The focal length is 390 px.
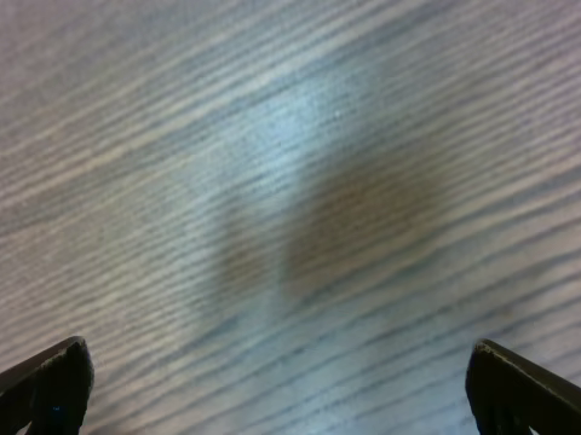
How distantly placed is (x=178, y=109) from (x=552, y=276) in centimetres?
17.3

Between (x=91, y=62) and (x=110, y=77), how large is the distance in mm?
11

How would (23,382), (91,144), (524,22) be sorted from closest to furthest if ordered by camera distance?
1. (23,382)
2. (524,22)
3. (91,144)

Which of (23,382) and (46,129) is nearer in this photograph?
(23,382)

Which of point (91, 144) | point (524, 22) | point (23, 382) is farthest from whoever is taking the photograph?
point (91, 144)

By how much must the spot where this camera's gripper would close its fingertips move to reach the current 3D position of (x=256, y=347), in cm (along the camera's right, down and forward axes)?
(-1.3, 2.6, 8.7)

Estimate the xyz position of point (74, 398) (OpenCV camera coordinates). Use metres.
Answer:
(-0.049, 0.041, 0.087)

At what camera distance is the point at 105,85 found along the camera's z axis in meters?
0.17

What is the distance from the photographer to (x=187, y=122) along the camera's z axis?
171mm

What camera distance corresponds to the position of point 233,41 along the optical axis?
0.541 ft

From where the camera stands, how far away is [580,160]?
0.16 m

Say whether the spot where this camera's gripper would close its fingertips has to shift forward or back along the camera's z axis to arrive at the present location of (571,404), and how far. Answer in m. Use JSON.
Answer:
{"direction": "back", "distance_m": 0.030}

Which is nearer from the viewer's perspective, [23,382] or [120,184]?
[23,382]

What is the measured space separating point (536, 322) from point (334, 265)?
8.8cm

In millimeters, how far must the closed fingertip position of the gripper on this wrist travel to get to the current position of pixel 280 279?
82

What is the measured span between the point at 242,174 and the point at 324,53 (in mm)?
61

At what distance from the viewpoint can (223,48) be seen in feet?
0.54

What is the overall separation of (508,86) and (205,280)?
151 mm

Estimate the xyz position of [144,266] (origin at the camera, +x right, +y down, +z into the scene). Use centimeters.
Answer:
(-6.9, 2.3, 18.2)

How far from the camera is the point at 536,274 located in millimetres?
165

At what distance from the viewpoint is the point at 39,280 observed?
0.620 ft

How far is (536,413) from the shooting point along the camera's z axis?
0.238 feet

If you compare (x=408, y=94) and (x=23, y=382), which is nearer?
(x=23, y=382)

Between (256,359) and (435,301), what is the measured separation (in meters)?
0.09

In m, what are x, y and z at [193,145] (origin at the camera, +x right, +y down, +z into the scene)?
(-0.043, -0.032, 0.172)

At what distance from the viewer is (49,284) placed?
0.619 ft

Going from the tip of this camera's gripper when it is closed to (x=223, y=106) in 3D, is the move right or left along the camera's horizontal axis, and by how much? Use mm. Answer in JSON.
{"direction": "left", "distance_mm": 26}
